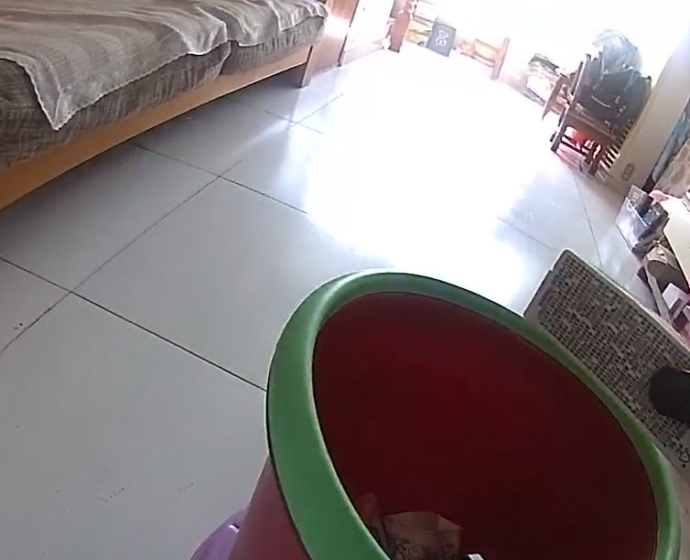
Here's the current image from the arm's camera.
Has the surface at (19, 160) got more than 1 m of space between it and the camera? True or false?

False

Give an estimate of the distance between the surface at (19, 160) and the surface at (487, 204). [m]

~1.530 m

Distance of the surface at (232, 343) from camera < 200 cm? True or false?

True

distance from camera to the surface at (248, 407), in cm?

~82.9 cm

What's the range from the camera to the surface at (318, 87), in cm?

~236.0 cm

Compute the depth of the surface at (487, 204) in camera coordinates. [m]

~1.931 m

